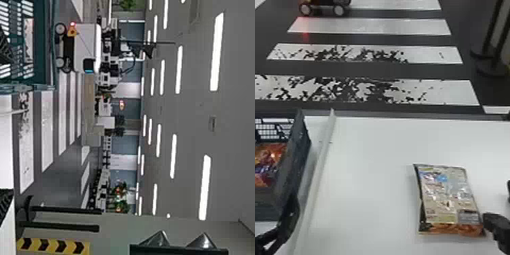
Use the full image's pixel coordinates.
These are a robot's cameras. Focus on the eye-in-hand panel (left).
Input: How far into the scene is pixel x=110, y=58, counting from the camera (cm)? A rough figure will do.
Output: ~917 cm
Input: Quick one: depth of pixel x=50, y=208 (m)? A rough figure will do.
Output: ~2.69 m
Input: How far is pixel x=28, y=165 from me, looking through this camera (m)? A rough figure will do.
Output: ~2.60 m
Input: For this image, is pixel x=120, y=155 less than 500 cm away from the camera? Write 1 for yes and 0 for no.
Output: 0
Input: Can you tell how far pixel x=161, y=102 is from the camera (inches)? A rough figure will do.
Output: ~354 in
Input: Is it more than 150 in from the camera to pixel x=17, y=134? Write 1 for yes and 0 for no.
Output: 0
